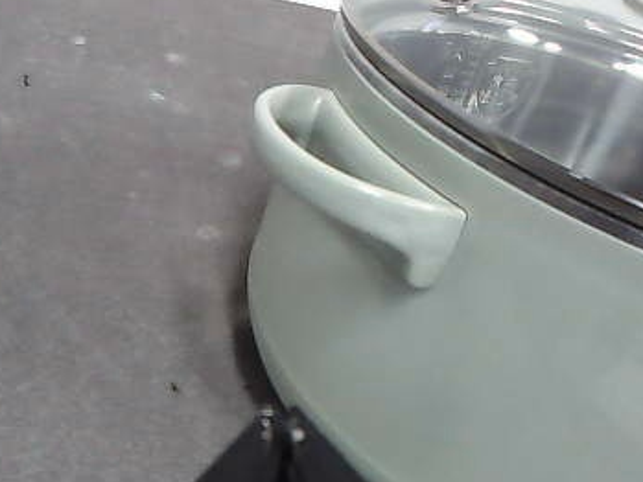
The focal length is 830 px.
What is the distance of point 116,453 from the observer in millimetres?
272

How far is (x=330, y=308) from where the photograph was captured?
0.847 ft

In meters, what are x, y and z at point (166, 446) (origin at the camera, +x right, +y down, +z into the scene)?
(-0.053, 0.070, 0.281)

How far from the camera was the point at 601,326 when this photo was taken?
20.9cm

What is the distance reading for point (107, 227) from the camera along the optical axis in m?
0.384

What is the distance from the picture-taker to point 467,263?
0.221 metres

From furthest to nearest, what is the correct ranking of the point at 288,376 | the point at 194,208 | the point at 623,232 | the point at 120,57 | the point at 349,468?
the point at 120,57 > the point at 194,208 > the point at 288,376 > the point at 623,232 > the point at 349,468

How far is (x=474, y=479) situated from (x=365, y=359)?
0.046 metres

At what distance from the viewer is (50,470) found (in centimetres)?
25.9

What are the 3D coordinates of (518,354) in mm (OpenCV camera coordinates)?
(51, 30, 220)

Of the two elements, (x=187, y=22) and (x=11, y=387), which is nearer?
(x=11, y=387)

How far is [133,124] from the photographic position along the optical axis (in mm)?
482

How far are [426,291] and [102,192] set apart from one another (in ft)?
0.744

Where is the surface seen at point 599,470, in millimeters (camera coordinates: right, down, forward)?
(73, 60, 222)

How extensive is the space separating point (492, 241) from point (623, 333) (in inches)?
1.50

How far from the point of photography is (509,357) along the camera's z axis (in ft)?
0.727

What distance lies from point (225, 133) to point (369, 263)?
0.284 meters

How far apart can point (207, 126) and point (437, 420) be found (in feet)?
1.027

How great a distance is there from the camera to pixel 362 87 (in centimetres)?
24.9

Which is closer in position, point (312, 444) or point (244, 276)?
point (312, 444)

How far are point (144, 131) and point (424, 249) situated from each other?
0.966 feet

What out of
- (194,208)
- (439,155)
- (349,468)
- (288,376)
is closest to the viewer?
(349,468)

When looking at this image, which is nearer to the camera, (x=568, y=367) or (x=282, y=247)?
(x=568, y=367)
